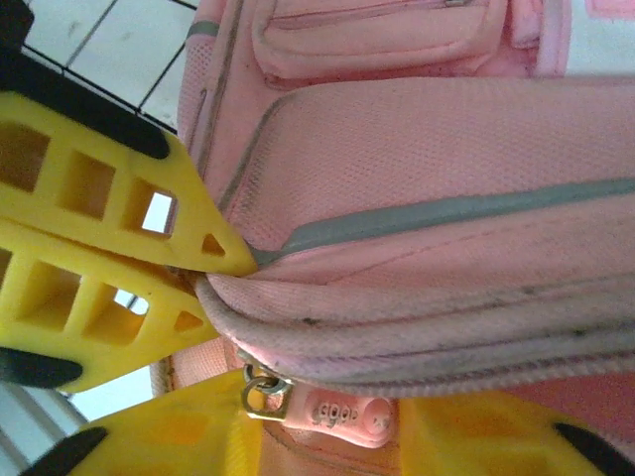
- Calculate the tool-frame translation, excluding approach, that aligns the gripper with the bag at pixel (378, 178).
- 0.016 metres to the right and 0.038 metres up to line up with the bag.
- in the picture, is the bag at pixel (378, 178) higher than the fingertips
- Yes.
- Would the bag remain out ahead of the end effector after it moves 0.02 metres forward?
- Yes
